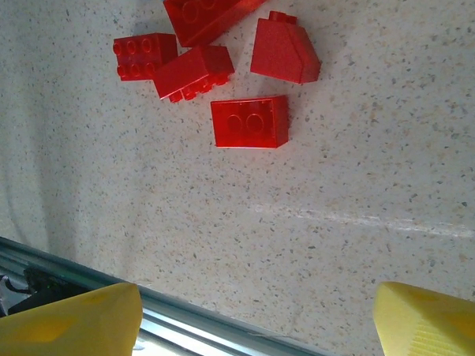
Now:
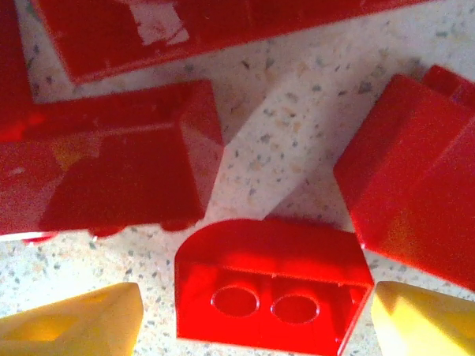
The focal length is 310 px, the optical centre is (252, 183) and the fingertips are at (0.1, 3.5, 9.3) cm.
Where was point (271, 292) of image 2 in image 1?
[244, 115]
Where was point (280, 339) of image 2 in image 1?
[252, 141]
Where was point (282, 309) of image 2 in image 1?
[250, 124]
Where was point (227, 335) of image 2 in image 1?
[234, 143]
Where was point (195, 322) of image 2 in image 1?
[222, 138]
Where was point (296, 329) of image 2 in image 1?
[258, 135]
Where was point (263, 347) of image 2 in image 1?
[247, 146]
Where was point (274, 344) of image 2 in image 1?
[251, 145]
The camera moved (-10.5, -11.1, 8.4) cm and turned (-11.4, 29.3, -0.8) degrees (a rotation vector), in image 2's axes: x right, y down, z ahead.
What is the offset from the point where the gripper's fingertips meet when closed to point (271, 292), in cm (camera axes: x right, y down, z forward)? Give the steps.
Same point in image 1: (244, 115)
Lens distortion: small
Corrected for the turn = (244, 115) rotated by (11.4, -29.3, 0.8) degrees = (61, 25)
Disparity in y = 25 - 292 = -267 px
Pixels from centre = 25 - 183 = -158 px
Depth = (focal length * move down - pixels from centre * move ahead) / disparity = (310 * (-11.1) - (-158) * 8.4) / (-267) = (-3441 - (-1327.2)) / (-267) = -2113.8 / (-267) = 7.9 cm
Right of the camera = (x - centre x) * depth / focal length = (271 - 252) * 7.9 / 310 = 0.5 cm
Down from the camera = (y - centre y) * depth / focal length = (292 - 183) * 7.9 / 310 = 2.8 cm
From the fingertips = (right, down, depth) - fingertips = (0.5, 2.8, 7.9) - (0.1, 3.5, 9.3) = (0.4, -0.7, -1.4) cm
Between the fingers? maybe
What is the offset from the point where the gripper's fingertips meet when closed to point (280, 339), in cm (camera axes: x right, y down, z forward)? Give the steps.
Same point in image 1: (252, 141)
Lens distortion: small
Corrected for the turn = (252, 141) rotated by (11.4, -29.3, 0.8) degrees = (74, 61)
Disparity in y = 61 - 339 = -278 px
Pixels from centre = 61 - 183 = -122 px
Depth = (focal length * move down - pixels from centre * move ahead) / disparity = (310 * (-11.1) - (-122) * 8.4) / (-278) = (-3441 - (-1024.8)) / (-278) = -2416.2 / (-278) = 8.7 cm
Right of the camera = (x - centre x) * depth / focal length = (280 - 252) * 8.7 / 310 = 0.8 cm
Down from the camera = (y - centre y) * depth / focal length = (339 - 183) * 8.7 / 310 = 4.4 cm
From the fingertips = (right, down, depth) - fingertips = (0.8, 4.4, 8.7) - (0.1, 3.5, 9.3) = (0.7, 0.9, -0.6) cm
Between the fingers? yes
